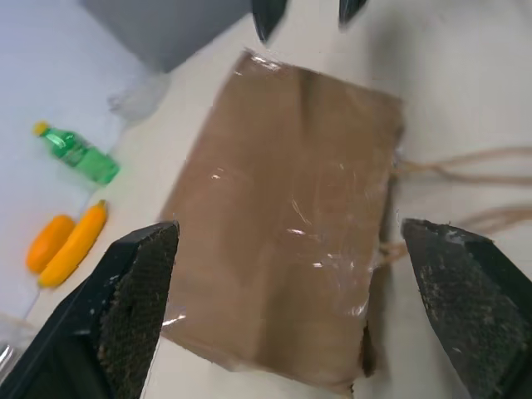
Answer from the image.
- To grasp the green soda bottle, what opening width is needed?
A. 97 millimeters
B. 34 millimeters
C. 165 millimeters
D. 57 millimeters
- D
